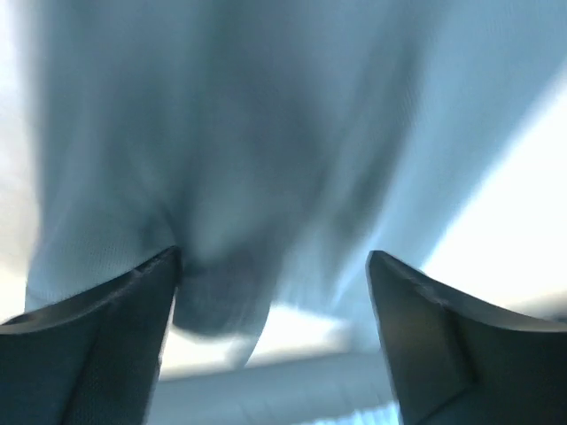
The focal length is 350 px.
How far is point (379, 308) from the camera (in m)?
0.136
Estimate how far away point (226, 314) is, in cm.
18.8
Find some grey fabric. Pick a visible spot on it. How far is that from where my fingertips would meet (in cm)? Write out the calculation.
Where the fingertips would meet: pixel (276, 257), depth ≈ 14.9 cm
Grey fabric: pixel (278, 139), depth ≈ 13.8 cm
Forward = object depth - fingertip depth = 13.8 - 14.9 = -1.1 cm
Right of the fingertips ≈ 0.1 cm
Down from the fingertips ≈ -4.8 cm
Distance = sqrt(forward^2 + right^2 + down^2) = sqrt((-1.1)^2 + 0.1^2 + (-4.8)^2) = 4.9 cm
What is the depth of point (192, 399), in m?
0.223
